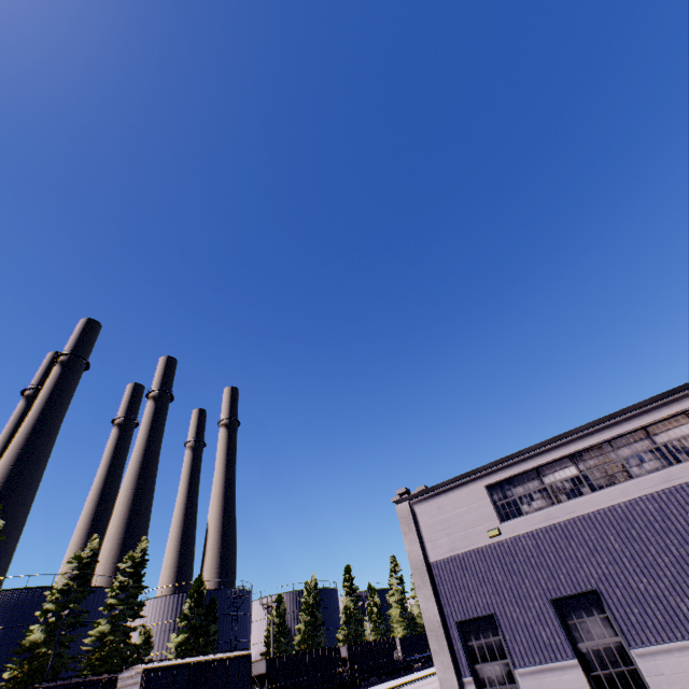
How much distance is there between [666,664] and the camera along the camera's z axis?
31.2ft

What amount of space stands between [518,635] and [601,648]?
2.33 meters

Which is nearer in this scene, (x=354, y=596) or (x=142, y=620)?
(x=142, y=620)

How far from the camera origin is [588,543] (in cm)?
1165

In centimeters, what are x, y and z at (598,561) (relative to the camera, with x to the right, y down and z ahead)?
(831, 711, 1130)

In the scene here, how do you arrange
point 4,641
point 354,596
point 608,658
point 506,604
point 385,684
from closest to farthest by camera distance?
1. point 608,658
2. point 506,604
3. point 4,641
4. point 385,684
5. point 354,596

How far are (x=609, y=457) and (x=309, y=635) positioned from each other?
59728 mm

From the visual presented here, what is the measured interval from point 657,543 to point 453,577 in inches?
268

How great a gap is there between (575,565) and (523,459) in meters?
3.71

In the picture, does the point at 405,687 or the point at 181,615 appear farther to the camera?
the point at 181,615

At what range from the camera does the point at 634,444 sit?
482 inches

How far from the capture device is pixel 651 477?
11461 mm

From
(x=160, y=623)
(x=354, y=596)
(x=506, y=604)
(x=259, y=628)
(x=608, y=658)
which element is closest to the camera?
(x=608, y=658)

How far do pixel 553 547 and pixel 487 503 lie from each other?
8.40 feet

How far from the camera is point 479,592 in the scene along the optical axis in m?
12.8

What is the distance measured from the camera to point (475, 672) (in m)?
12.0

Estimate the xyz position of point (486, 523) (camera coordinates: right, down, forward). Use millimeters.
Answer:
(5644, 7146, 13734)

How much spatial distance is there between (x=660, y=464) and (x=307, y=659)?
42924mm

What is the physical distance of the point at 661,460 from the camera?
1162cm

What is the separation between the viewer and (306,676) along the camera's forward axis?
36.8 m

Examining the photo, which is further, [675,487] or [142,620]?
[142,620]

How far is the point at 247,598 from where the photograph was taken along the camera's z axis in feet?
177

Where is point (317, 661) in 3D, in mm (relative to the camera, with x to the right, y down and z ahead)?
(-3085, 35633, 38719)
